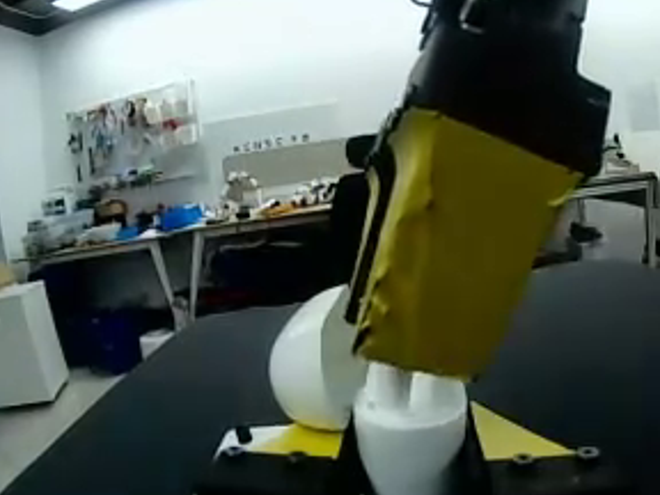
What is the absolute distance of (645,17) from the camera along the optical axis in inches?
101.51

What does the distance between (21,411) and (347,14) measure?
3140 millimetres

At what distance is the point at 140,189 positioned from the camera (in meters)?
3.311

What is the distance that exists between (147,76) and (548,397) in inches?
138.80

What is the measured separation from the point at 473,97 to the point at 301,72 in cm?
320.2

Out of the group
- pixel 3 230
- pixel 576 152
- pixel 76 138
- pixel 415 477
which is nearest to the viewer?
pixel 576 152

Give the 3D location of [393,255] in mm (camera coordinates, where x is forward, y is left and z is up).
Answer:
(67, -9, -1)

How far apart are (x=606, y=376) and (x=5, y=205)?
3725mm

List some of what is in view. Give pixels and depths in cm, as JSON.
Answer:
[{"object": "white case", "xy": [406, 464], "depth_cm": 8.6}]

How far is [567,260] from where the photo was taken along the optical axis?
9.123 feet

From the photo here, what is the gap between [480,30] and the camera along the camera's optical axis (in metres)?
0.060

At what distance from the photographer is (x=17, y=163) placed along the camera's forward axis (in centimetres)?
311.0

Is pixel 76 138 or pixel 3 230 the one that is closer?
pixel 3 230

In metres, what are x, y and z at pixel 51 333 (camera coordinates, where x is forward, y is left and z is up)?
(2.451, 1.639, -0.501)

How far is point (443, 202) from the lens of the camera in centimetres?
6.1

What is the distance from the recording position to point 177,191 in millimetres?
3268

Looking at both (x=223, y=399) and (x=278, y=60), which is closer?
(x=223, y=399)

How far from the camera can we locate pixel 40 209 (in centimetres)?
333.4
